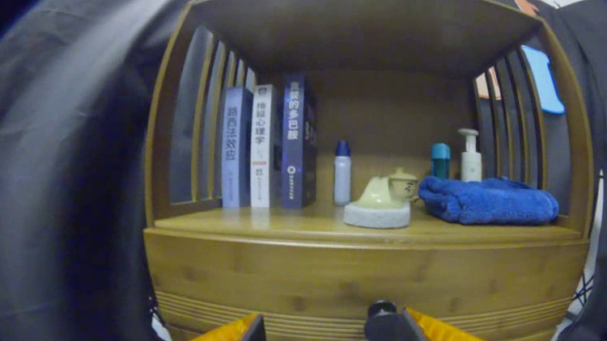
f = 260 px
From the viewpoint of this shot, is the teal-capped bottle near x=439, y=160 under 20cm away?
No
Range to the spot at pixel x=284, y=166, in centimeters? Round it. Leave out the unit.
44
Any idea how far the round grey coaster near x=376, y=216 is from the teal-capped bottle near x=439, y=160, in centimeters? Round it. Leave out the unit.
29
Give me the depth of the small white bottle near x=342, y=174. In centimeters, please. Round it. Leave out the unit.
49
Of the spot at pixel x=375, y=252 and the round grey coaster near x=376, y=216, which has the smaller depth?
spot at pixel x=375, y=252
What distance separates the spot at pixel x=248, y=284 from the camera, in centimeters? Round it. Leave out the unit.
23
